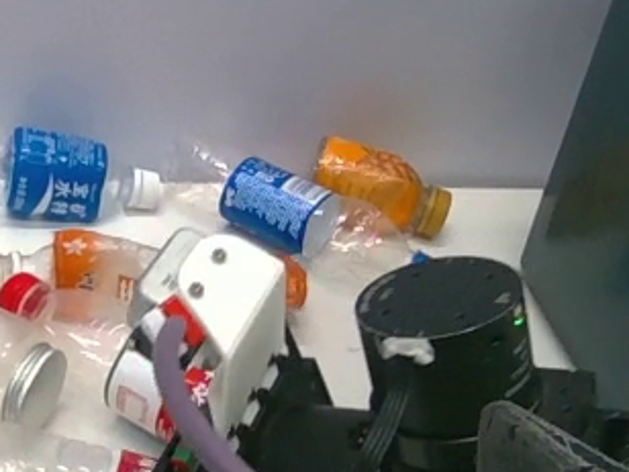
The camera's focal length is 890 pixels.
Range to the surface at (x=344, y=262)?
about 26.9 inches
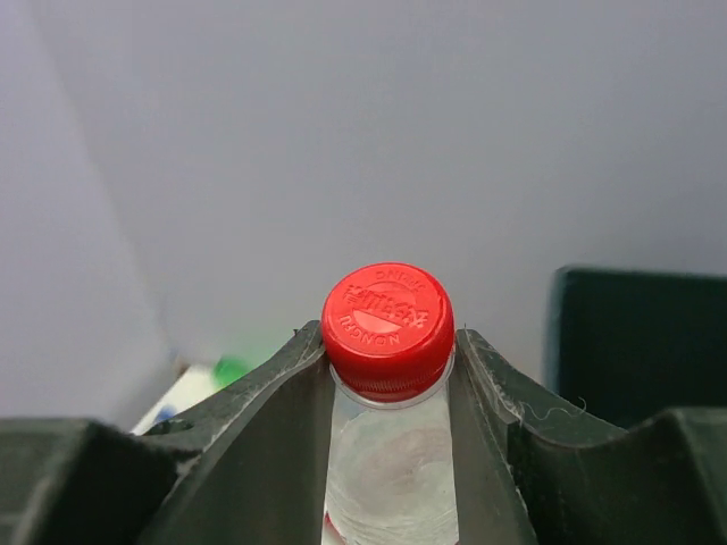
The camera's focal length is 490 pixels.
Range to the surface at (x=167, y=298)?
about 38.5 inches
